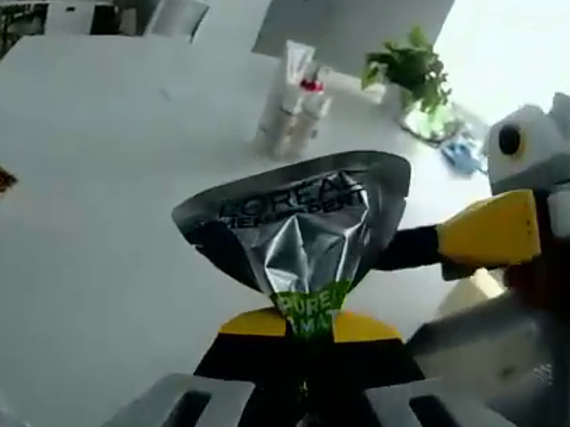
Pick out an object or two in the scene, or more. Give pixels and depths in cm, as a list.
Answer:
- potted plant (413, 77): 97.7 cm
- desk (100, 189): 29.1 cm

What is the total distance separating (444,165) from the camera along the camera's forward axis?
0.81 metres

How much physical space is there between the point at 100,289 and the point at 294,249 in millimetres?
203

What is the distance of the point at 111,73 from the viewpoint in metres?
0.53

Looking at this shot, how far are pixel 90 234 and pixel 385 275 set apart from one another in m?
0.33

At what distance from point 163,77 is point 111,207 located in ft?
1.51

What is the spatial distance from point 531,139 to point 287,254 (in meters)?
0.17

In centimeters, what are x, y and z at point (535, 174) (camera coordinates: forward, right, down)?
(13.4, 15.3, -1.9)

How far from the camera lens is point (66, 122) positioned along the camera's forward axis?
351mm

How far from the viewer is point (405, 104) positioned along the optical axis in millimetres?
998

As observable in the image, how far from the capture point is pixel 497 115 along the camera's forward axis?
6.076 ft

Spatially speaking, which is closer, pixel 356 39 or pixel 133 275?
pixel 133 275

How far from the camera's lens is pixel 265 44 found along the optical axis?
129.50 inches

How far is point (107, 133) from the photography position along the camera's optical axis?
1.212 feet

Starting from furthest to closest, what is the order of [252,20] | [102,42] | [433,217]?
[252,20] → [102,42] → [433,217]

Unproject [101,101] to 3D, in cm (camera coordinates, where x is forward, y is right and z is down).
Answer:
(43.1, -33.5, -18.5)

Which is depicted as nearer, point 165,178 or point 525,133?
point 525,133

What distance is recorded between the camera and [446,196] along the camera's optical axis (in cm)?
61.4
